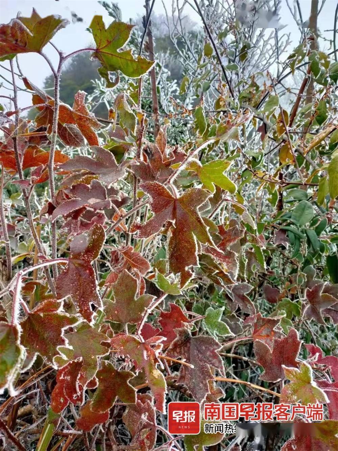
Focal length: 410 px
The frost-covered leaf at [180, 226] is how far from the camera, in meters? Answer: It's about 0.352 m away.
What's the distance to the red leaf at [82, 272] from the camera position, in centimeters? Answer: 33.6 cm from the camera.
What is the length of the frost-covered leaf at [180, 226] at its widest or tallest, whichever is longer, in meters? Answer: It measures roughly 0.087 m.
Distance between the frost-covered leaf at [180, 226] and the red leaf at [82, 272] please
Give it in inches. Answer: Roughly 3.6 in.
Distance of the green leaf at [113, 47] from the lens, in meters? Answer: Somewhere near 0.381 m.
